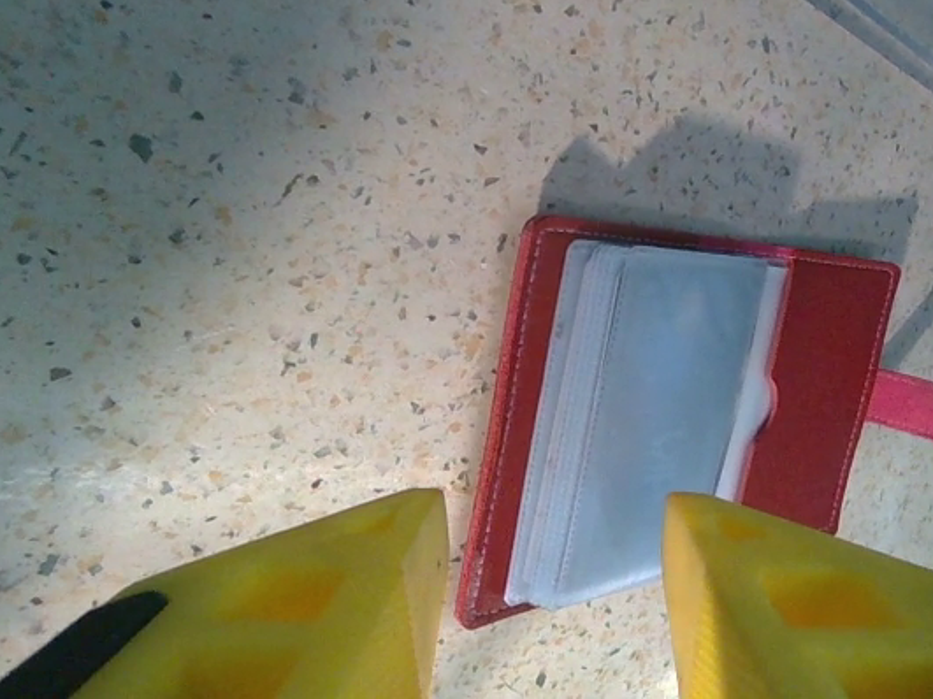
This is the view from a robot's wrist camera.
Is the target, the card holder seen at x=826, y=385, left or right of where the fingers are?
right

How far must I push the gripper forward so the fingertips line up with the card holder seen at x=826, y=385, in centimetres? Just the number.
12.5

